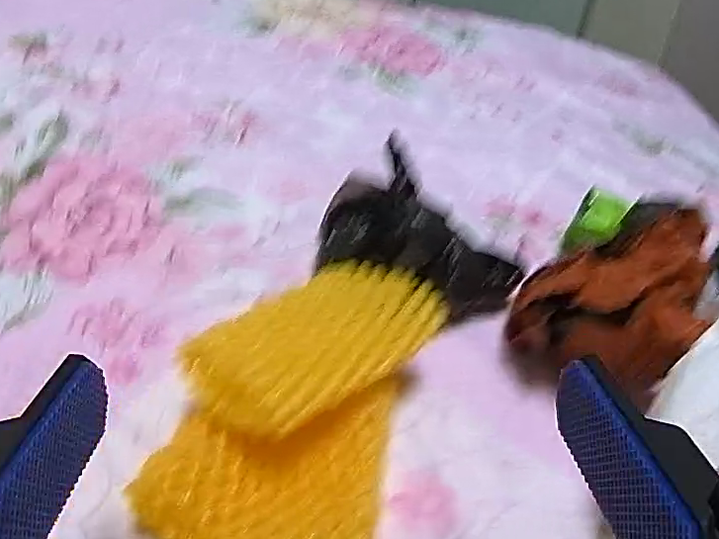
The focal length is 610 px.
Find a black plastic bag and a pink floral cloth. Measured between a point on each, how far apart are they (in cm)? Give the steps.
Black plastic bag: at (374, 224), depth ≈ 22.3 cm
Pink floral cloth: at (93, 162), depth ≈ 27.8 cm
Offset in the image plane ≈ 13.2 cm
Depth offset = 27.8 − 22.3 = 5.5 cm
Distance = √(offset in the image plane² + depth offset²) = √(13.2² + 5.5²) = 14.3 cm
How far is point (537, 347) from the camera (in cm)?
23.3
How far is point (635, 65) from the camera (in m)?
0.544
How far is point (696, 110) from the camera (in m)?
0.487
